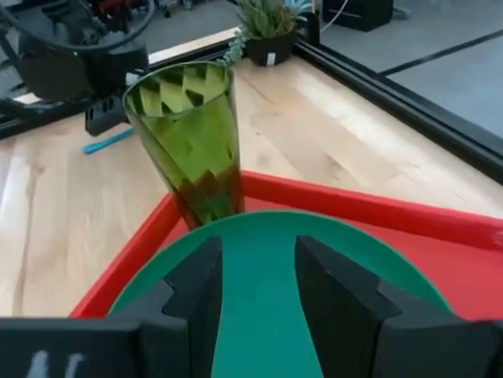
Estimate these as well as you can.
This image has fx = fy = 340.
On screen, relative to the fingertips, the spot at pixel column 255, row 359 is lower.
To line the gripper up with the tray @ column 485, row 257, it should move 8.2 inches to the right and 3.8 inches down.
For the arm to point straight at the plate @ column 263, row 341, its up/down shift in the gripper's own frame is 5.7 inches down.
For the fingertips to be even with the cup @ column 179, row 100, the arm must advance 8.6 inches.
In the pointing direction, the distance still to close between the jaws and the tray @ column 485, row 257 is 5.8 inches.
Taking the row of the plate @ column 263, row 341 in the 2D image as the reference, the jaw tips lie above it.
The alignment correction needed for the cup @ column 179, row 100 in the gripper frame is 2.0 inches to the left and 1.0 inches up.
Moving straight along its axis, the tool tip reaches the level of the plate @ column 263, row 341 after 4.2 inches.
